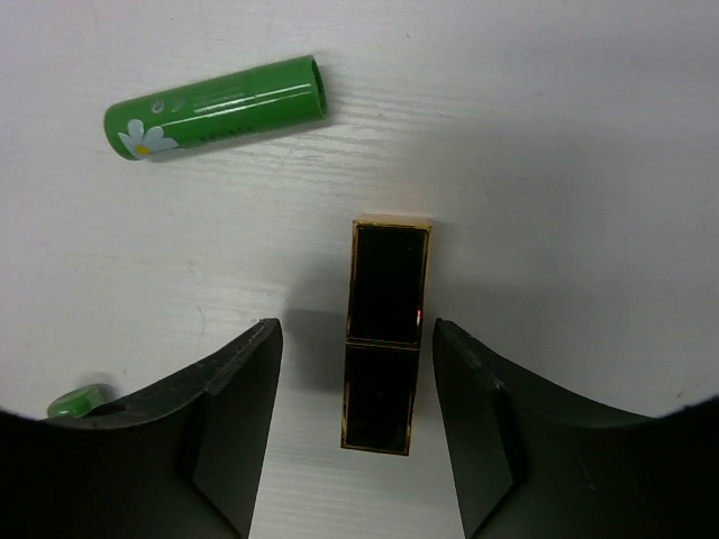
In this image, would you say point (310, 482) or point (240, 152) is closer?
point (240, 152)

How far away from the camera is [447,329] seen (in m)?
0.132

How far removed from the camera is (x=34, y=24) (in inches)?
5.78

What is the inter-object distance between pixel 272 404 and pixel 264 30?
0.118 m

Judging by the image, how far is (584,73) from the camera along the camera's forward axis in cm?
13.1

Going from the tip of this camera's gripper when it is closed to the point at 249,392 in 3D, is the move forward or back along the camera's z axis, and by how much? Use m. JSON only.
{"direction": "back", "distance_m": 0.038}

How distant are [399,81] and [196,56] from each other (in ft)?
0.219

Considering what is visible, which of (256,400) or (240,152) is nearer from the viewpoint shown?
(256,400)

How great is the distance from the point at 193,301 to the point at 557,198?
12.9 centimetres

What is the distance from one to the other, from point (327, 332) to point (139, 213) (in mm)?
79

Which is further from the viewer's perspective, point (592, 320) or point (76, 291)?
point (76, 291)

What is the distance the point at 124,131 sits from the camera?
133 millimetres

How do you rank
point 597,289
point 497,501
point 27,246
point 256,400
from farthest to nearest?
point 27,246
point 597,289
point 256,400
point 497,501

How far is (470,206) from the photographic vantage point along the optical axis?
143mm

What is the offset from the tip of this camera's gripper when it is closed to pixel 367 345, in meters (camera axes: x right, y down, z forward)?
(0.004, 0.003, -0.014)

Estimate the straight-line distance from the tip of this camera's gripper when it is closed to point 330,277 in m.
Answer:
0.020

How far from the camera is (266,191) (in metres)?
0.149

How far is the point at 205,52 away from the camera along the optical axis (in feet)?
0.467

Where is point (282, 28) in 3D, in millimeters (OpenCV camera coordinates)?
(-23, -75, 138)

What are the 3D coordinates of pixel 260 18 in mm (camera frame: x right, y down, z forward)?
(-30, -79, 138)

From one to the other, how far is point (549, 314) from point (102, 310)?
0.531ft

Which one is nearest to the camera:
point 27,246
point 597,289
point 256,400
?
point 256,400

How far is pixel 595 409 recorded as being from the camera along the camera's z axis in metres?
0.074

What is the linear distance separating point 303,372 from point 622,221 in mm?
118

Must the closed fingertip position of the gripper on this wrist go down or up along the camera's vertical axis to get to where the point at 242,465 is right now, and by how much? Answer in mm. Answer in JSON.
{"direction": "down", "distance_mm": 26}

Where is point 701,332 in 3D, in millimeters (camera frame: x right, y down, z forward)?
(113, 21, 143)

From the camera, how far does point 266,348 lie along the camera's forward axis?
0.130 metres
